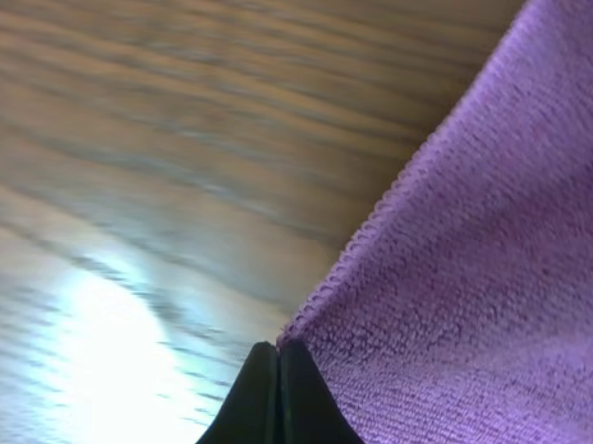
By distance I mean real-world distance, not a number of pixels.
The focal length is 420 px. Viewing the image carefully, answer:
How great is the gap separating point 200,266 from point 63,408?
0.240ft

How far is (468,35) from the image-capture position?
0.12 meters

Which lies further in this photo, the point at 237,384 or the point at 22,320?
the point at 22,320

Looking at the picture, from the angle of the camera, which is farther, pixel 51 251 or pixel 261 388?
pixel 51 251

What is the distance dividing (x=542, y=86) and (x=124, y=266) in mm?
134

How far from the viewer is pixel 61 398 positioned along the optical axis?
0.458ft

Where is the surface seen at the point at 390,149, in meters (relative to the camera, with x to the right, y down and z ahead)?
(0.027, -0.021, 0.124)

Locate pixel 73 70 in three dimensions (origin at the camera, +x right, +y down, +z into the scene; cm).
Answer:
(-7.0, -4.8, 12.6)

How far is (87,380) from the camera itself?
0.454 feet

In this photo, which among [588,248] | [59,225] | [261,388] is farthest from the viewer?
[59,225]

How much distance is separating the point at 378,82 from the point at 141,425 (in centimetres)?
13.6

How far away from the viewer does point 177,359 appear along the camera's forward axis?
135mm

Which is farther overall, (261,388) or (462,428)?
(462,428)

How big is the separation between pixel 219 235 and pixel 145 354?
48 mm

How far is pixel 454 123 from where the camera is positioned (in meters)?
0.12

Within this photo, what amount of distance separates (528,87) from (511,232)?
40 millimetres

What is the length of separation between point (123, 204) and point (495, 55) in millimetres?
119

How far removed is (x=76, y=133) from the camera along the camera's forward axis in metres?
0.13

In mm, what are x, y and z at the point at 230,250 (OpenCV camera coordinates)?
(-21, 9, 130)

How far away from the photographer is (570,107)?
114mm

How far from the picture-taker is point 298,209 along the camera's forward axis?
0.13 m

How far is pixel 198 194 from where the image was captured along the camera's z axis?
0.13m

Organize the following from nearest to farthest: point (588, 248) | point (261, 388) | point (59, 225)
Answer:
point (261, 388) → point (588, 248) → point (59, 225)
